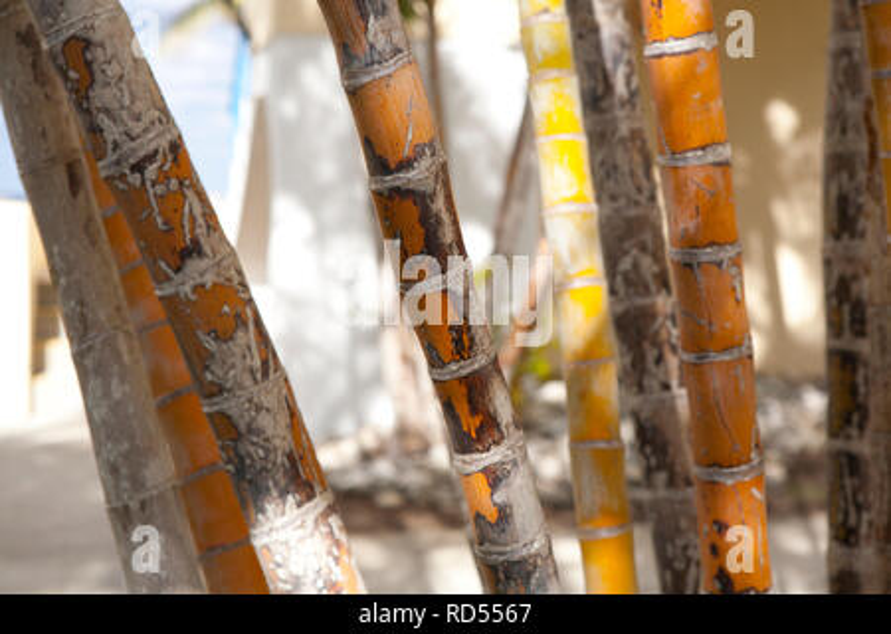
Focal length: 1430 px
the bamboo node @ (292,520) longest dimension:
6.5 centimeters
